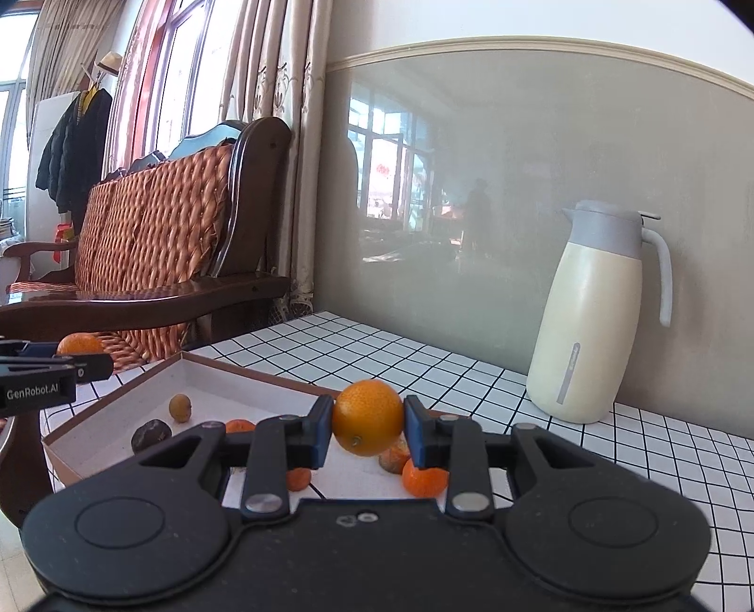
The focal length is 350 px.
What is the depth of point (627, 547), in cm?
3.6
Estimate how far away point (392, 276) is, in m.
0.667
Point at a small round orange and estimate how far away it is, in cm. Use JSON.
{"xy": [367, 411], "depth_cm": 12.7}
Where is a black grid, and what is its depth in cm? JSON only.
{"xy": [325, 349], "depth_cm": 54.9}
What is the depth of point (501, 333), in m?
0.560
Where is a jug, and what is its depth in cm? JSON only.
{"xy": [587, 330], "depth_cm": 35.1}
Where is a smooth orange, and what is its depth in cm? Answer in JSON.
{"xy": [79, 342], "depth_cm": 18.0}
